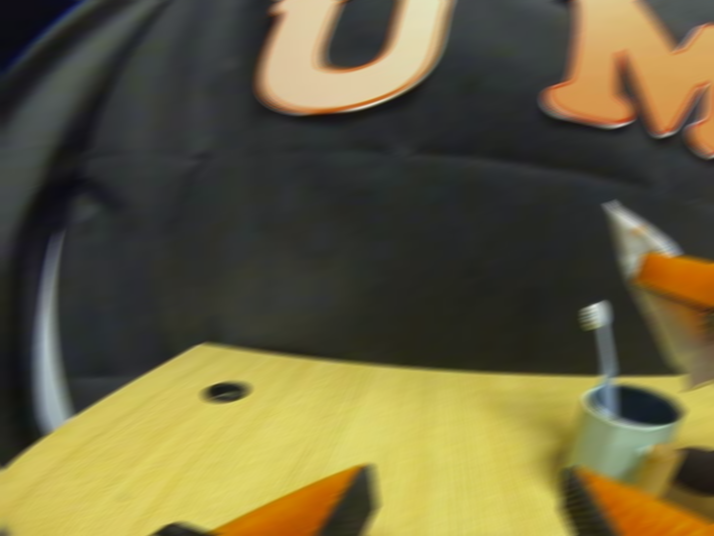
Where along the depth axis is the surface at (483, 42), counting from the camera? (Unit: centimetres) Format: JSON {"answer_cm": 17.8}
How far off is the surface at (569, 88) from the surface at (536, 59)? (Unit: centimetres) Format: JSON {"answer_cm": 3.0}
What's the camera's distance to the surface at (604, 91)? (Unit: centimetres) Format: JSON {"answer_cm": 15.9}
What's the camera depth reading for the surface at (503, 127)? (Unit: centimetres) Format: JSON {"answer_cm": 19.0}
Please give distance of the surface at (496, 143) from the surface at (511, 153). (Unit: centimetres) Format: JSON {"answer_cm": 1.1}
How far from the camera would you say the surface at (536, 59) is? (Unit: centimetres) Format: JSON {"answer_cm": 17.1}
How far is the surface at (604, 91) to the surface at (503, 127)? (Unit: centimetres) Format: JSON {"answer_cm": 6.9}
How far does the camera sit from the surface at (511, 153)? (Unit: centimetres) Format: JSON {"answer_cm": 19.3}
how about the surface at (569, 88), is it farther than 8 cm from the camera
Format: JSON {"answer": true}
